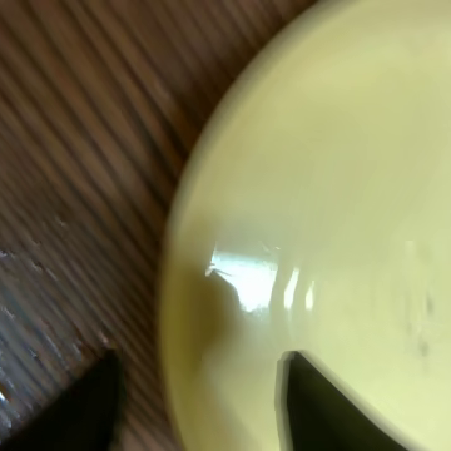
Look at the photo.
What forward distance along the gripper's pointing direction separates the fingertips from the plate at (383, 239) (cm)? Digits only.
4.5
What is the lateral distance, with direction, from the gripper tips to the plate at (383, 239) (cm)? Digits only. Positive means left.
-5.9
